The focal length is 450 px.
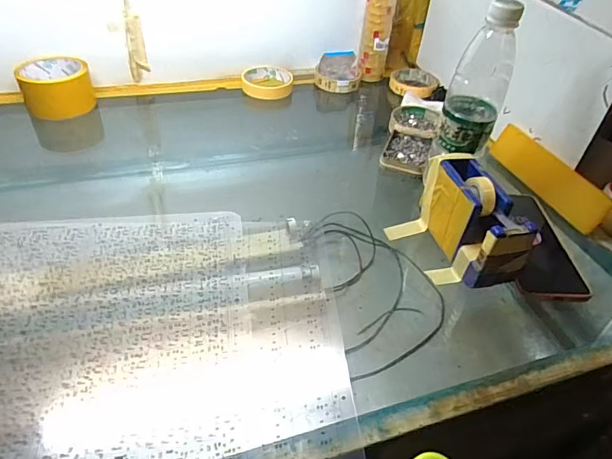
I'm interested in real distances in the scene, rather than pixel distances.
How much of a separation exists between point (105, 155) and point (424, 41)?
63.3cm

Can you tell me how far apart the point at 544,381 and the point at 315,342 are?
7.95 inches

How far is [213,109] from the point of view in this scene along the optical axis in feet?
2.857

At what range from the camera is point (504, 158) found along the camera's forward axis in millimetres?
656

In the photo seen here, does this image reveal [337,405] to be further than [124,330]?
No

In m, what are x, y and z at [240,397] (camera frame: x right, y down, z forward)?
(-0.051, 0.130, 0.352)

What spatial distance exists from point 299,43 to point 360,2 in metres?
0.127

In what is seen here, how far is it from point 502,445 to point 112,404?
622mm

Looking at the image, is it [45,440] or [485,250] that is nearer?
[45,440]

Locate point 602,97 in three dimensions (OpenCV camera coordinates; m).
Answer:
(0.338, -0.150, 0.504)

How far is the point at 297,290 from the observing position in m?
0.439

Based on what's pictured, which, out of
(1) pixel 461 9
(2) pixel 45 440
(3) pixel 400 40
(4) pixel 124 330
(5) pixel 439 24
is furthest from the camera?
(3) pixel 400 40

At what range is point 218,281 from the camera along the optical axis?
1.443 ft

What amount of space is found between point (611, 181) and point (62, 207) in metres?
0.882

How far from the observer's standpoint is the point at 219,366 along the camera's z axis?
372 millimetres

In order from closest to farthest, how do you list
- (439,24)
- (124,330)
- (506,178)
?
1. (124,330)
2. (506,178)
3. (439,24)

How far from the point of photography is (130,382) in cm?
35.8

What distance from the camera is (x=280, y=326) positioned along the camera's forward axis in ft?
1.332

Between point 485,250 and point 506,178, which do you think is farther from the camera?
point 506,178

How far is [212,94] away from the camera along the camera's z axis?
78.4 centimetres

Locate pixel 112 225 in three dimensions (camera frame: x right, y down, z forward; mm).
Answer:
(-210, -5, 492)

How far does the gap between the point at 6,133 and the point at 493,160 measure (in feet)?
2.512

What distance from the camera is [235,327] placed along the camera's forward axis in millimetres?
401
